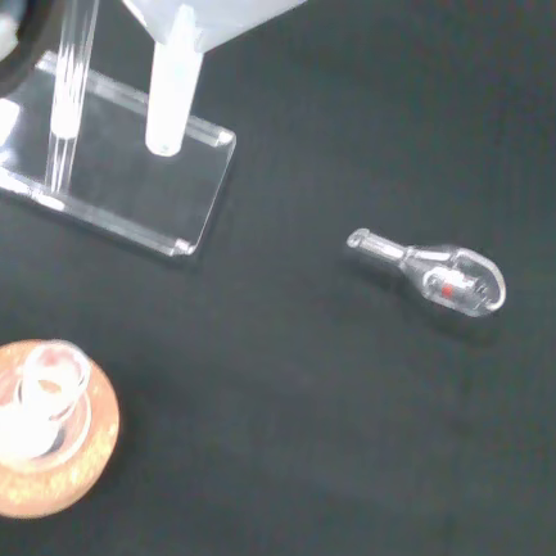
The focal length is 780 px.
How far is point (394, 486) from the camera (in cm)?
44.4
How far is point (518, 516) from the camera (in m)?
0.46
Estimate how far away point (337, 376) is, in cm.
46.4
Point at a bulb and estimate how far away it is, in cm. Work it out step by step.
Location: (455, 276)
Opposite edges: (350, 236), (505, 297)
Apparent size = √((505 - 350)² + (297 - 236)²) = 167 px
Actual size ≈ 10.8 cm
Distance from the camera = focal length · actual size / apparent size = 780 · 10.8 / 167 = 50.4 cm
